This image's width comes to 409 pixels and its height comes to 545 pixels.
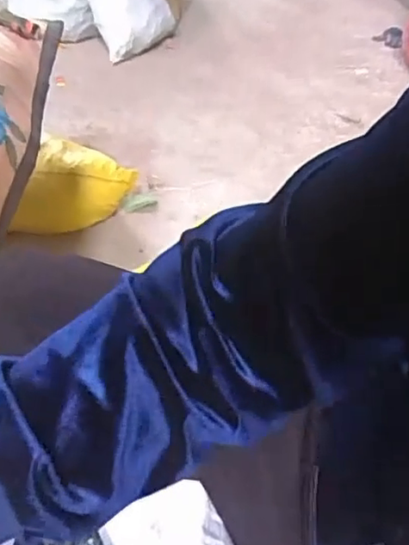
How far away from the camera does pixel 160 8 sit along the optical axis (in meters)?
2.16

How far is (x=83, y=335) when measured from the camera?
0.29 meters

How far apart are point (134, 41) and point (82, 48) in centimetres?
23.3

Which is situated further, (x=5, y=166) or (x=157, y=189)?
(x=157, y=189)

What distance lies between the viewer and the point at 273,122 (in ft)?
6.13

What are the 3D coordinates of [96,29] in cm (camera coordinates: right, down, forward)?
(-42.2, -94.6, 218.8)

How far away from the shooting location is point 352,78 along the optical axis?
7.009 feet

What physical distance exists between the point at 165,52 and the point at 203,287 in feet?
6.96

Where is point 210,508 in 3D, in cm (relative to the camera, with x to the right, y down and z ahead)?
(0.3, 17.3, 44.3)

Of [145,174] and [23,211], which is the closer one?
[23,211]

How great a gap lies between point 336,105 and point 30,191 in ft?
3.94

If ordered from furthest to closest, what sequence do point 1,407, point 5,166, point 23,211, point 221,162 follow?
point 221,162 → point 23,211 → point 5,166 → point 1,407

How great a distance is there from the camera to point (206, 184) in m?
1.57

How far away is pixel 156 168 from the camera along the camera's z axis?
156.0cm

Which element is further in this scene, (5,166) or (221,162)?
(221,162)

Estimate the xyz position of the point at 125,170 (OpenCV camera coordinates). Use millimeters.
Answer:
(-184, -235, 1317)

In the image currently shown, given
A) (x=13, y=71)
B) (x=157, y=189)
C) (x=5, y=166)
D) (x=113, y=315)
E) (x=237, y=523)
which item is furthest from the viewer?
(x=157, y=189)

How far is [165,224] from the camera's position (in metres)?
1.39

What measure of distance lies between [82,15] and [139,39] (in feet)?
0.78

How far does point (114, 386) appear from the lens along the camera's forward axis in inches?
10.98

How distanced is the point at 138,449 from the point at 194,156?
4.650 feet

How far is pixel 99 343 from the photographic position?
0.28m

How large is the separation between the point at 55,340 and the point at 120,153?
136.8cm
